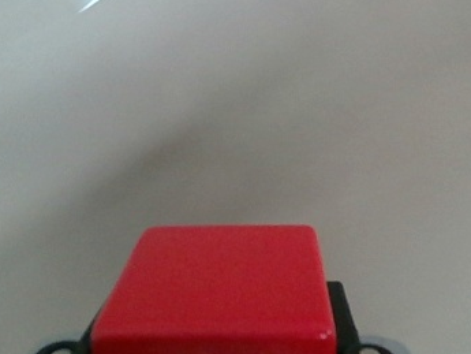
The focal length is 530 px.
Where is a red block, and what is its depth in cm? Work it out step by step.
Pixel: (213, 336)
Opposite edges: (93, 327), (333, 327)
Span in the image = 333 - 93 = 240 px
Physical span: about 4.8 cm
Depth = focal length * physical span / span in the image = 530 * 4.8 / 240 = 10.6 cm
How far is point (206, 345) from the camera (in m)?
0.10
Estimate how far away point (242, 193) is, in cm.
36.3
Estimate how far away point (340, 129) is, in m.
0.37
